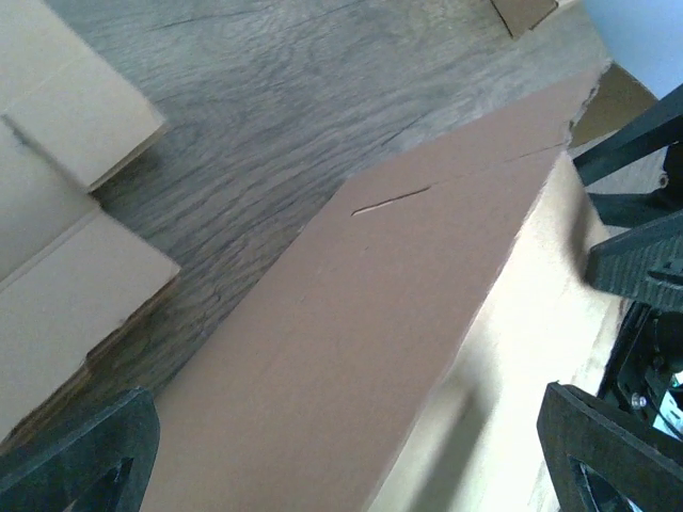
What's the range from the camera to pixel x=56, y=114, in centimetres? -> 21.8 centimeters
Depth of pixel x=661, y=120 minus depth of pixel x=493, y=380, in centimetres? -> 4.4 centimeters
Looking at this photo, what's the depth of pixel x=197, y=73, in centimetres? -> 27.5 centimeters
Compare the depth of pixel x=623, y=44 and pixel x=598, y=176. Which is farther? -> Pixel x=623, y=44
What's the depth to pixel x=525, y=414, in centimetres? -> 11.2 centimeters
